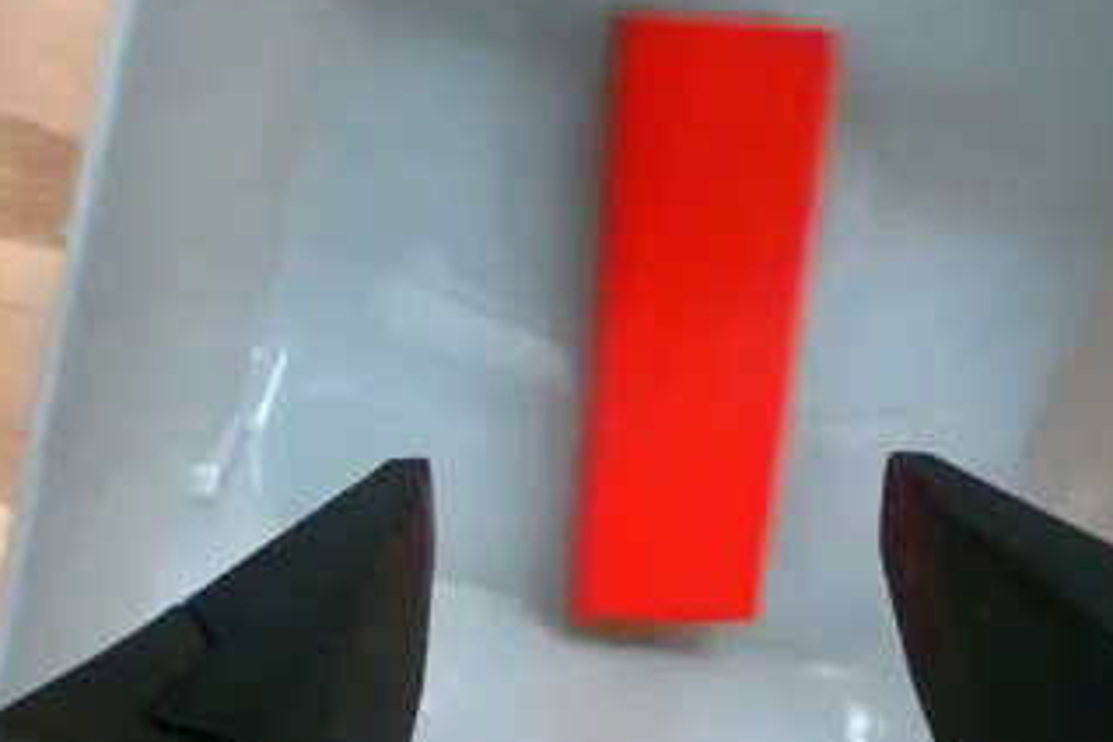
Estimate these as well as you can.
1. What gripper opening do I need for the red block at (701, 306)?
Around 0.031 m
